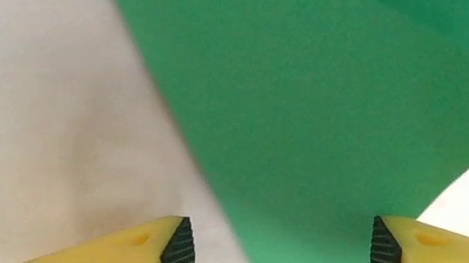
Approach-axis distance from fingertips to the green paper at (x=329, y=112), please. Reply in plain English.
Depth-wise, along the approach, the green paper at (x=329, y=112) lies in front of the fingers by 1.0 in.

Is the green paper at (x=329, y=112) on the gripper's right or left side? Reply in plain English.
To center on the green paper at (x=329, y=112), the arm must translate right.

